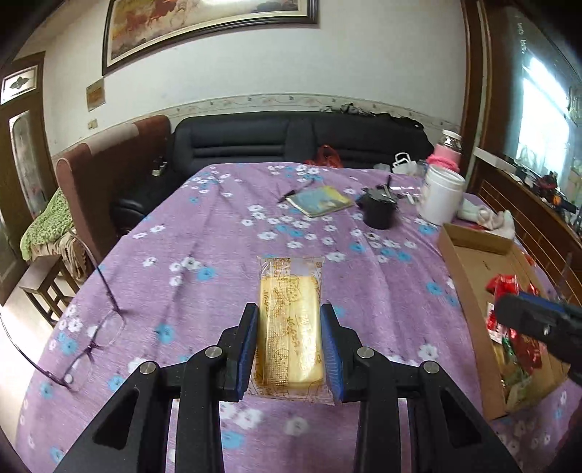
Input: Give the pixel coordinates of a purple flowered tablecloth.
Output: (218, 255)
Input: Any box in view? (Y/N)
Output: Y
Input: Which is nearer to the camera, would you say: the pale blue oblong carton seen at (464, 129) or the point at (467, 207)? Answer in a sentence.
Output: I can't find the pale blue oblong carton in this picture.
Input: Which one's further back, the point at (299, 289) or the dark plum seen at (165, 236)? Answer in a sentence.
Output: I can't find the dark plum in this picture.
Input: Give a pixel on a sofa, and its distance along the optical axis in mm.
Output: (291, 138), 1244 mm
